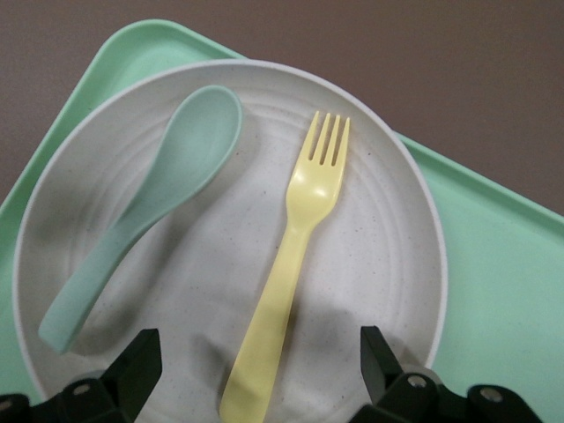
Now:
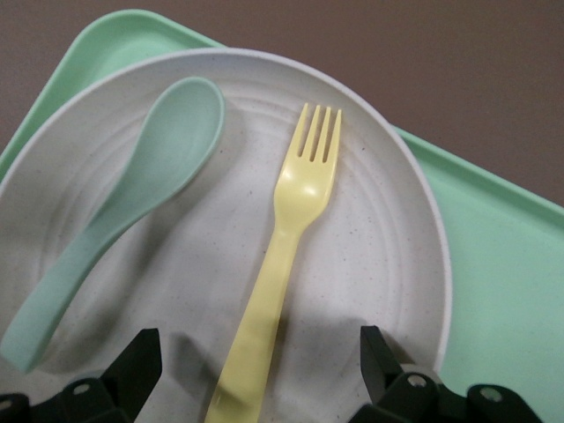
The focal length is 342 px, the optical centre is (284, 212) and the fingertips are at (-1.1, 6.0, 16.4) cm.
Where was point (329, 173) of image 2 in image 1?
[337, 175]
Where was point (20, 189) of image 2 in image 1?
[54, 187]
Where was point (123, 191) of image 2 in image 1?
[148, 190]
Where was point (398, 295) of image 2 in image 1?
[399, 288]
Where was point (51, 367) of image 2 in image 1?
[82, 350]
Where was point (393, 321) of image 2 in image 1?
[394, 311]
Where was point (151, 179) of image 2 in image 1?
[172, 179]
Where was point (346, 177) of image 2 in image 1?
[353, 179]
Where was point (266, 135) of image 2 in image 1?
[279, 139]
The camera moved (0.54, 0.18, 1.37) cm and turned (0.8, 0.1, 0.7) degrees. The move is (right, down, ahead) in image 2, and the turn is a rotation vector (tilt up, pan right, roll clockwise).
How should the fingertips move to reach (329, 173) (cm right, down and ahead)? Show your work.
In image 1: (337, 175)
Lens distortion: small
With the camera's turn undone = (337, 175) rotated by (-0.8, -0.1, -0.7) degrees = (336, 179)
Shift in x = 336 - 329 = 7 px, too small to triangulate
Estimated depth: about 15.2 cm
Right of the camera = (x - centre x) * depth / focal length = (329 - 284) * 15.2 / 342 = 2.0 cm
Down from the camera = (y - centre y) * depth / focal length = (173 - 212) * 15.2 / 342 = -1.7 cm
Offset = (right, down, depth) - fingertips = (2.0, -1.7, 15.2) - (-1.1, 6.0, 16.4) = (3.1, -7.7, -1.2) cm
Between the fingers? no
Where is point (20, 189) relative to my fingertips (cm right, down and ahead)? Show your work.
In image 1: (54, 187)
Lens distortion: small
With the camera's turn undone = (54, 187) rotated by (-0.8, -0.1, -0.7) degrees = (53, 195)
Shift in x = 53 - 20 = 33 px
Pixels from centre = 53 - 284 = -231 px
Depth = (focal length * move right - pixels from centre * move ahead) / shift = (342 * 0.54 - (-231) * 1.37) / 33 = (184.68 - (-316.47)) / 33 = 501.15 / 33 = 15.2 cm
Right of the camera: about -11.9 cm
Down from the camera: about -1.0 cm
Offset = (right, down, depth) - fingertips = (-11.9, -1.0, 15.2) - (-1.1, 6.0, 16.4) = (-10.8, -7.0, -1.2) cm
Between the fingers? no
